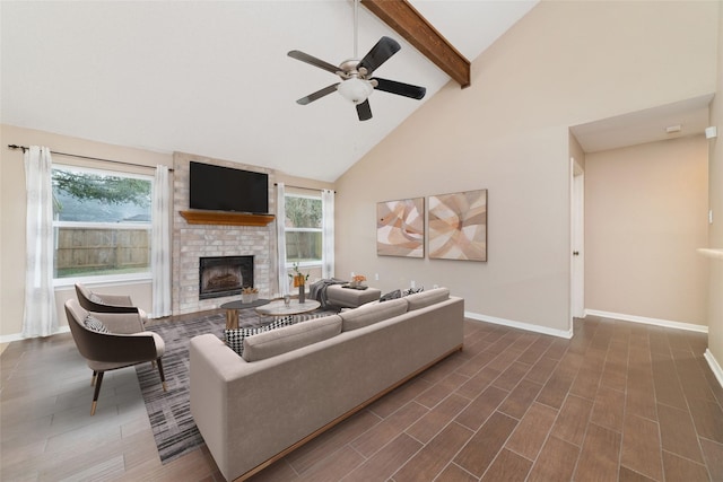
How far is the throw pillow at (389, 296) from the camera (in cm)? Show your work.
Opposite edges: (379, 299), (401, 293)
Actual size ≈ 26.9 cm
Apparent size = √((401 - 379)² + (299 - 293)²) = 23 px
Focal length ≈ 280 px
Distance from the camera = focal length · actual size / apparent size = 280 · 26.9 / 23 = 327.5 cm
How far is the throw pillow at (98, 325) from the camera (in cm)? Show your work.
Opposite edges: (83, 319), (109, 332)
Actual size ≈ 24.8 cm
Apparent size = √((109 - 83)² + (332 - 319)²) = 29 px
Distance from the camera = focal length · actual size / apparent size = 280 · 24.8 / 29 = 239.4 cm
